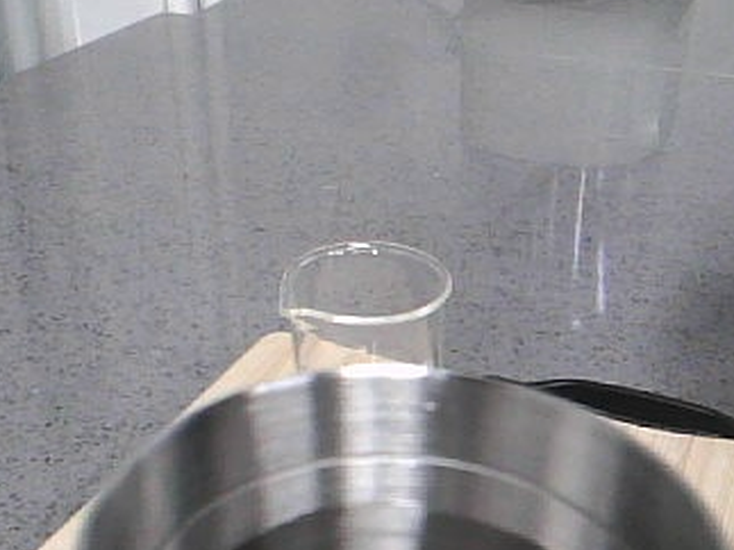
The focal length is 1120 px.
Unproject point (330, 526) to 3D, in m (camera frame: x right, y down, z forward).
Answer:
(-0.003, 0.023, 0.102)

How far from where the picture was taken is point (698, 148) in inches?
25.45

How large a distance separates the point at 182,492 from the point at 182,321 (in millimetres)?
375

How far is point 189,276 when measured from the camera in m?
0.502

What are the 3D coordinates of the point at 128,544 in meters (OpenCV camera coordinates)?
(-0.019, 0.021, 0.089)

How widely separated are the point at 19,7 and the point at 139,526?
28.84 inches

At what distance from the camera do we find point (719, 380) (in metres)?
0.426

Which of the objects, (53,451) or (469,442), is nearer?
(469,442)

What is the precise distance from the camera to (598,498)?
0.304ft

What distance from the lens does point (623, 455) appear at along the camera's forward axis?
0.090m

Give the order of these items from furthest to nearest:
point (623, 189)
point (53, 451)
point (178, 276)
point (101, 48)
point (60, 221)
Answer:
point (101, 48), point (623, 189), point (60, 221), point (178, 276), point (53, 451)

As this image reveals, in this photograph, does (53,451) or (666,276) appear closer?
(53,451)

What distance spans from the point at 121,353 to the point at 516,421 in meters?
0.364

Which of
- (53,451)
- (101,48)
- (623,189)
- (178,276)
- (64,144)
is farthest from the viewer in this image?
(101,48)

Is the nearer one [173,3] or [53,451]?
[53,451]

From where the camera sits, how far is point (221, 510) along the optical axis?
99mm

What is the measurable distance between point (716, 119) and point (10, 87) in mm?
450

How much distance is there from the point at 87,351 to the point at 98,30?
460mm

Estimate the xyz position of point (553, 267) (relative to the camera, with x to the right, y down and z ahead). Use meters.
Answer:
(0.085, -0.004, 0.510)

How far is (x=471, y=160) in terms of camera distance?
63.0cm

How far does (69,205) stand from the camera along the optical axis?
22.43 inches

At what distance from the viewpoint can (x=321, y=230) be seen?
1.787 ft

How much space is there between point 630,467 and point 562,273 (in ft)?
1.376
